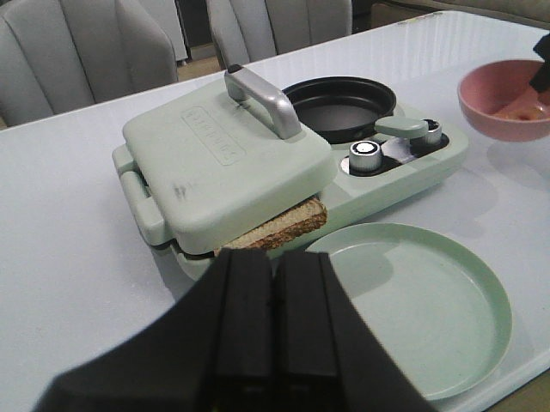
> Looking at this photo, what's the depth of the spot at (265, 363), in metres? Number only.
0.075
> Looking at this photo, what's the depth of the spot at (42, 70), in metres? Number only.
1.172
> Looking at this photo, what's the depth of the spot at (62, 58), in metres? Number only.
1.199
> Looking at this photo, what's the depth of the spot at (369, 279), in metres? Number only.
0.398
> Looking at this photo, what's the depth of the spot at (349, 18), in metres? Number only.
1.372
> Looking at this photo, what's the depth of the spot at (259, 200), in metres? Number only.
0.363
